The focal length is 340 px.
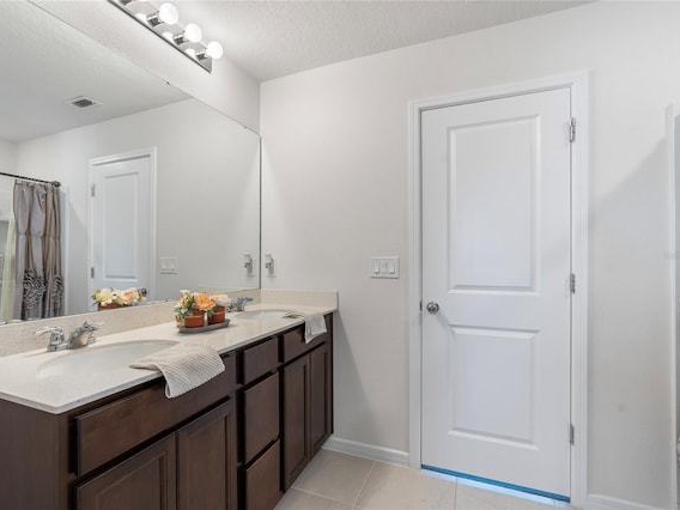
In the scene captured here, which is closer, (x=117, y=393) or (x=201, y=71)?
(x=117, y=393)

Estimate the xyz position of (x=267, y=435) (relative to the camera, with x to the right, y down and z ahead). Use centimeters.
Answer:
(-32, 78, 146)

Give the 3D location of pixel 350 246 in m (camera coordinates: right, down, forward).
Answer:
(0.06, -0.06, 2.09)

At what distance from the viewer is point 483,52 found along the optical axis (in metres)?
1.84

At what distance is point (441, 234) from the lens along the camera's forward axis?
1.91m

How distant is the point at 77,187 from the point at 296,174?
123cm

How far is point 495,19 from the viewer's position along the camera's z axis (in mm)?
1771

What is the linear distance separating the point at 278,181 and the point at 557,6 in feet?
5.65

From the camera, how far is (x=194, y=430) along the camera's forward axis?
1.07 m

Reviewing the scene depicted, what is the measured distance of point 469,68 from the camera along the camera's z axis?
186 cm

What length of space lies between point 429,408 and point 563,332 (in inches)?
31.3

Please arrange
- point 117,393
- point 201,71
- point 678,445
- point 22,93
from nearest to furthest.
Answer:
point 117,393 → point 22,93 → point 678,445 → point 201,71

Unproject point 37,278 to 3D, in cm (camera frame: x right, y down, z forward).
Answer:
(-109, 8, 117)

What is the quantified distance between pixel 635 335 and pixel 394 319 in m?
1.09

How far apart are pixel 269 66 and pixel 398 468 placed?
8.32 feet

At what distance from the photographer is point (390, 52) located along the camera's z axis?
78.8 inches

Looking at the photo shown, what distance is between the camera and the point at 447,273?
1.90 meters

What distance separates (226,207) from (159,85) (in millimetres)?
748

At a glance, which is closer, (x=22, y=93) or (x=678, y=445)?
(x=22, y=93)

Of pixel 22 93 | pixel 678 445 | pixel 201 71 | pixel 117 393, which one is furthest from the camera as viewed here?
pixel 201 71

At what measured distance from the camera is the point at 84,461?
0.76m

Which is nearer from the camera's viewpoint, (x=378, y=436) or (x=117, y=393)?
(x=117, y=393)

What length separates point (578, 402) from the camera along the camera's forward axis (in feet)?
5.52
